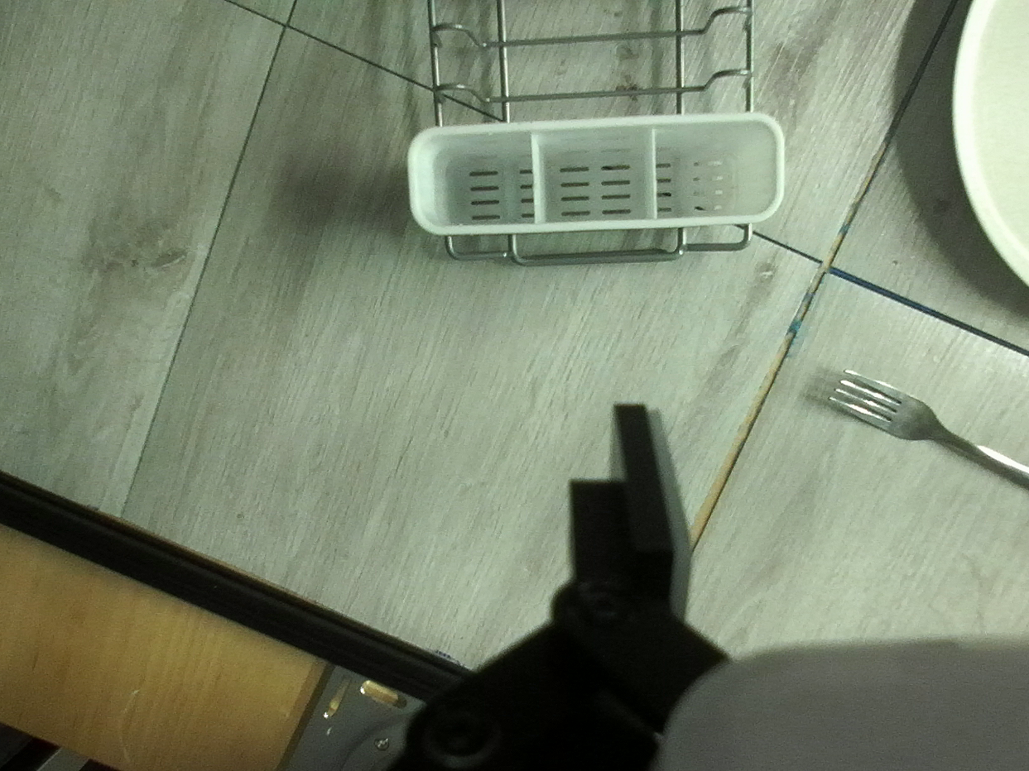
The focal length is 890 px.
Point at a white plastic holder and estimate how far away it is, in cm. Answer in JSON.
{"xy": [648, 172], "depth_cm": 38.8}
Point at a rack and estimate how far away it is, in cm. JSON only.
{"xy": [454, 94], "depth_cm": 47.0}
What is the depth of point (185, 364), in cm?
50.9
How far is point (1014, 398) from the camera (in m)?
0.488
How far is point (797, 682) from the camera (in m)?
0.077
